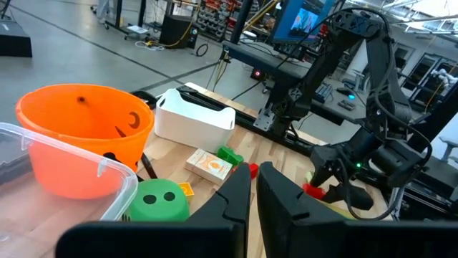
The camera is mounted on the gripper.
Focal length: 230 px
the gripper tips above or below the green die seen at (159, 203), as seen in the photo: above
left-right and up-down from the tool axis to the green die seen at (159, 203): left by 107 mm, down by 143 mm
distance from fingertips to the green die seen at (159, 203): 243 mm
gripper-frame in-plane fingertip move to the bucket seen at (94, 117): left by 268 mm, down by 68 mm
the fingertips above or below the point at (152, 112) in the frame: below
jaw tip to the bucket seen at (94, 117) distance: 422 mm
